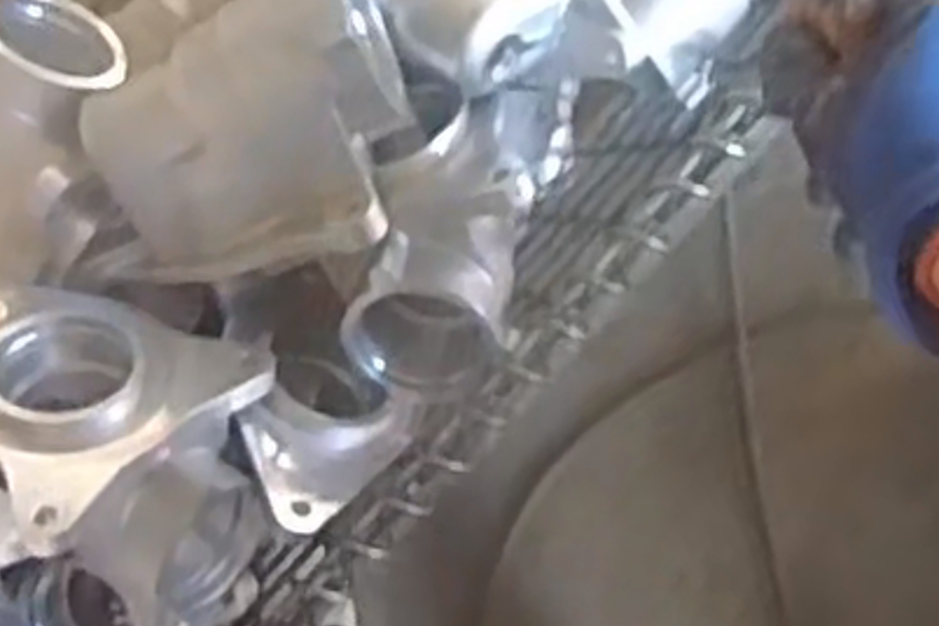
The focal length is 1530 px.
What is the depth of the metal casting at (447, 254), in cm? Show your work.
Edge pixels: (484, 106), (409, 397)
True size ≈ 13.9 cm
Size in the image = √((484 - 409)² + (397 - 106)²) = 301 px
Distance from the camera = focal length × true size / size in the image = 1530 × 13.9 / 301 = 70.7 cm
